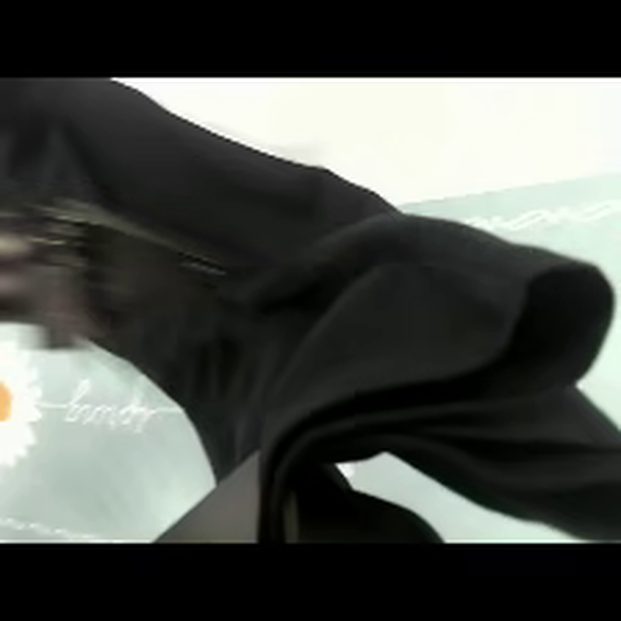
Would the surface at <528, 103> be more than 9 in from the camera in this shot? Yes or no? yes
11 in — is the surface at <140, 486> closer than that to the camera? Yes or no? no
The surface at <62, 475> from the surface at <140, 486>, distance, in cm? ~9.8 cm
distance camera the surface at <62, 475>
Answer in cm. Depth: 56.6 cm.
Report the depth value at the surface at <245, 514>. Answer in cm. About 14.5 cm.
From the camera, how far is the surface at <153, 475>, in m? Somewhere near 0.502 m.
